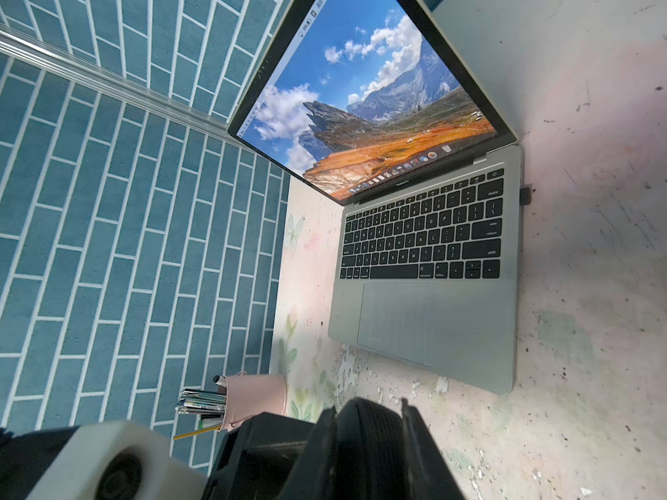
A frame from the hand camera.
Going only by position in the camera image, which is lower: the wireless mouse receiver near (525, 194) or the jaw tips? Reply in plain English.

The jaw tips are lower in the camera image.

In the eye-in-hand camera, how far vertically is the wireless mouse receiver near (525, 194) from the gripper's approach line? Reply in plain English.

The up/down move of the end effector in its own frame that lines it up with the wireless mouse receiver near (525, 194) is 2.2 cm up.

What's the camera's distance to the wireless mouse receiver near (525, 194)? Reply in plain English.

Measured from the camera, the wireless mouse receiver near (525, 194) is 25.7 cm away.

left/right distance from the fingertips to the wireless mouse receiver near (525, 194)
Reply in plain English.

The horizontal offset in the image from the tool tip to the wireless mouse receiver near (525, 194) is 14.6 cm right.

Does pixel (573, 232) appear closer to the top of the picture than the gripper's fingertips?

Yes.

